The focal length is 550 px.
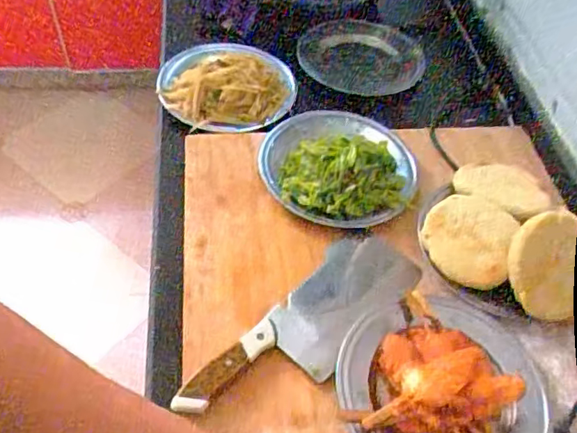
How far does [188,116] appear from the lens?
79.3cm

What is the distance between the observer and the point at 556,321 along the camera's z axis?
605mm

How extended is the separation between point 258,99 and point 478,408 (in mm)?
511

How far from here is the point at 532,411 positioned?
0.539 metres

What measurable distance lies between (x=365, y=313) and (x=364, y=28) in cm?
57.2

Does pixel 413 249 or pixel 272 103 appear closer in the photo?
pixel 413 249

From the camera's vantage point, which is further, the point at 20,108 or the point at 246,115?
the point at 246,115

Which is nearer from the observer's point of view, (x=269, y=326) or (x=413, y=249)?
(x=269, y=326)

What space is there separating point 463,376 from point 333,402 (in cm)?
12.7

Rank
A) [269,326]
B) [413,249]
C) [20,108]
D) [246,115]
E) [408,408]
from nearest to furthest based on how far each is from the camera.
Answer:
[408,408] → [269,326] → [413,249] → [20,108] → [246,115]

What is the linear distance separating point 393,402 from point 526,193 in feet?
0.965

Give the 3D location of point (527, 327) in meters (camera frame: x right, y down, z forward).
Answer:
(0.259, 0.120, 0.599)

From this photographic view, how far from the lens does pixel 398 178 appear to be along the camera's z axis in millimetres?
729

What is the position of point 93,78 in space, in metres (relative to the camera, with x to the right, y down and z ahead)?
(-0.289, -0.205, 0.825)

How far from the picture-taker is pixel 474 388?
20.58 inches

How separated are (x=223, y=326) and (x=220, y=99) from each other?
0.355 m

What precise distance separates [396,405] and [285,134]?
0.396m

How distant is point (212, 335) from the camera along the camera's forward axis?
57.8 centimetres

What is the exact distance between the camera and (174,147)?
2.567 feet

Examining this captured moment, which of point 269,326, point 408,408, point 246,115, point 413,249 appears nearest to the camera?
point 408,408

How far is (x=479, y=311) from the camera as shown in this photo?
1.988 ft

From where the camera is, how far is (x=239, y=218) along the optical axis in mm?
679

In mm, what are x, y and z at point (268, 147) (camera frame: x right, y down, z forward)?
(-27, -94, 755)
